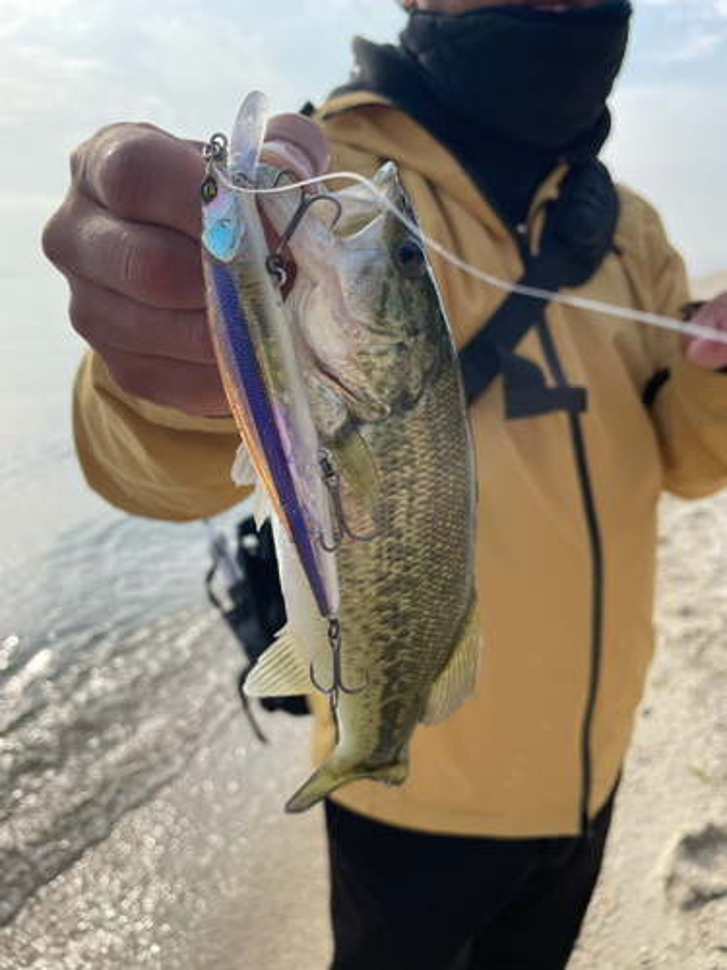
What would a ruler say the black bass fish seen at 380,484 is, lengthwise (metres)? Approximately 0.170m.
Ignore everything else; how wide is the black bass fish seen at 380,484 (metres)? Approximately 0.058m.
